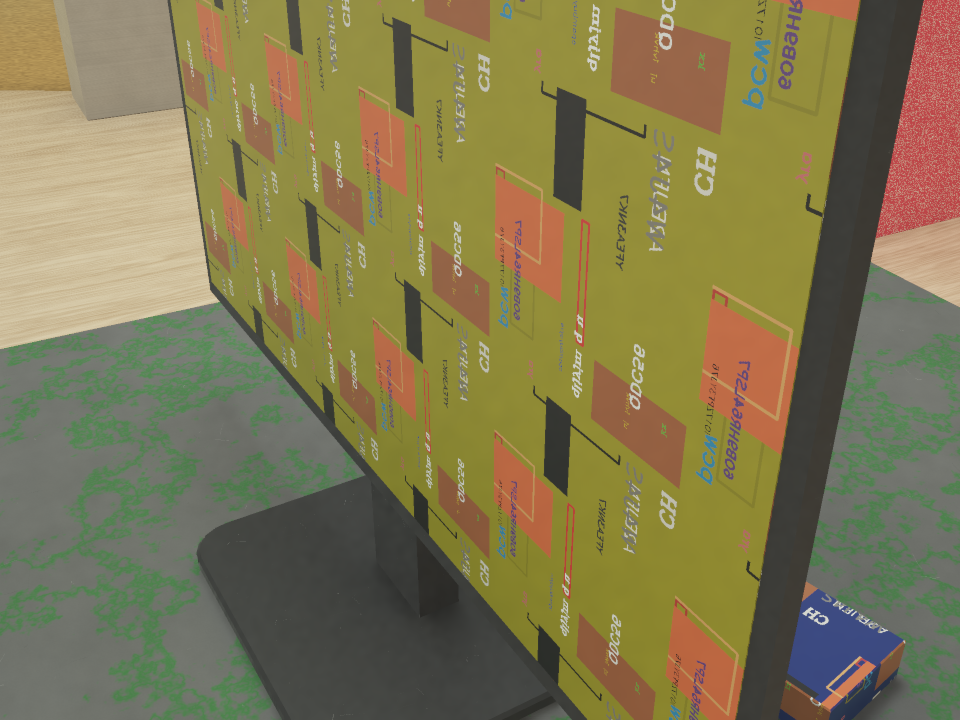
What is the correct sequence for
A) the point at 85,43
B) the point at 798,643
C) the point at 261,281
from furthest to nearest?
the point at 85,43 > the point at 261,281 > the point at 798,643

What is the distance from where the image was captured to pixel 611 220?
1.027 feet

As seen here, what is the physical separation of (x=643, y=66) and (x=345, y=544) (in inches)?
16.74

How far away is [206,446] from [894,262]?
2135mm

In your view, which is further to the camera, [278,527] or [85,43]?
[85,43]

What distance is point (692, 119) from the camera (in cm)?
27.1

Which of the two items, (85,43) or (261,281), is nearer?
(261,281)

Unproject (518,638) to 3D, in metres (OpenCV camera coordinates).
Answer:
(0.017, 0.120, 0.453)

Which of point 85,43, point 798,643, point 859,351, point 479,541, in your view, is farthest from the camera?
point 85,43

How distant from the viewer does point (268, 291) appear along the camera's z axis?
63.8cm

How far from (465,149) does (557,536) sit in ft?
0.483

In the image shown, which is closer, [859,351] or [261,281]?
[261,281]

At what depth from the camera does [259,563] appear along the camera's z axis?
626mm

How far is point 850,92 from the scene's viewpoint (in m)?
0.226

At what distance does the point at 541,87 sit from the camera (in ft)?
1.071

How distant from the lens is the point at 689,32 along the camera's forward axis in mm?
263

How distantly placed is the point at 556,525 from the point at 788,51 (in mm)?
209

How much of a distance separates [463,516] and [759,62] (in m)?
0.273

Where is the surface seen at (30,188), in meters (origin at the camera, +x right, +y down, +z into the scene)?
(-1.254, -0.478, 2.938)

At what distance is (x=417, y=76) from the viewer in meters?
0.396

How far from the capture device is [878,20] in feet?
0.706

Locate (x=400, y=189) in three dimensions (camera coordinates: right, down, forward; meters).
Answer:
(-0.033, -0.071, 0.436)

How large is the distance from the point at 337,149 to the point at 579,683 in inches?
10.11
